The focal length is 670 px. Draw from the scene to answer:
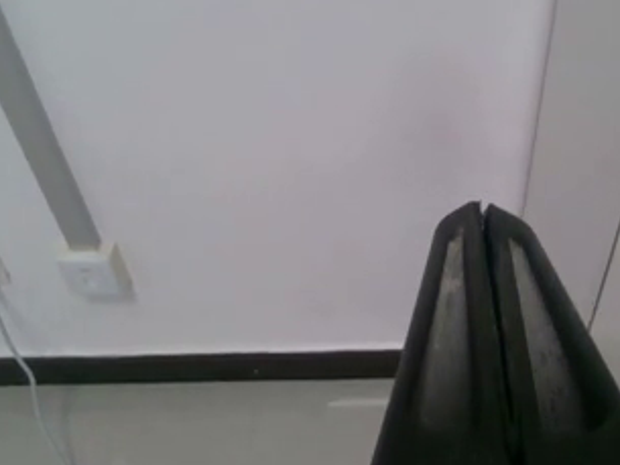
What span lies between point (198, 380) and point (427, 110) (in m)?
0.537

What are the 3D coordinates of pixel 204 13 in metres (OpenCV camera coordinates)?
(-0.094, -0.202, 0.645)

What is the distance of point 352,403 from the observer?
0.958 m

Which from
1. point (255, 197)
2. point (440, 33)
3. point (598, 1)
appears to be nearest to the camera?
point (598, 1)

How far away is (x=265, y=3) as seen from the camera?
0.634 metres

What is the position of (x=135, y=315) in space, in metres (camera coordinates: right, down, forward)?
(-0.226, 0.111, 0.925)

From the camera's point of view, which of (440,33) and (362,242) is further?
(362,242)

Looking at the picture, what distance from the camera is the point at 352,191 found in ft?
2.511

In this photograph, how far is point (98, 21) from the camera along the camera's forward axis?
2.163ft

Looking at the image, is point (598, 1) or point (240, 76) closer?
point (598, 1)

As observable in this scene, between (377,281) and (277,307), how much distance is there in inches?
5.50

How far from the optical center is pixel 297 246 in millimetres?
825

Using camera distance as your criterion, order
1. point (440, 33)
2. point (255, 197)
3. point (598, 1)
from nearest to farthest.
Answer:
point (598, 1) < point (440, 33) < point (255, 197)

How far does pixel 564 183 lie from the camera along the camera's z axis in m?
0.575

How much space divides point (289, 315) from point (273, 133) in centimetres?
28.8

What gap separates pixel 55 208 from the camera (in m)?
0.789

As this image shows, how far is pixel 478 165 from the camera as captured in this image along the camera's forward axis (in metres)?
0.728

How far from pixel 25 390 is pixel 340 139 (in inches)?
24.41

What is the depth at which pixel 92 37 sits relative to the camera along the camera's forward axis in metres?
0.670

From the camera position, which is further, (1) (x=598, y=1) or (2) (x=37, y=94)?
(2) (x=37, y=94)

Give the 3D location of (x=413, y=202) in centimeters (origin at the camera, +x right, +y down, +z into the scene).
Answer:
(12.1, -3.5, 76.7)

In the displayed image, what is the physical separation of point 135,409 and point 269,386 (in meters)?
0.187

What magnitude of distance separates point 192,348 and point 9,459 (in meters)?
0.276
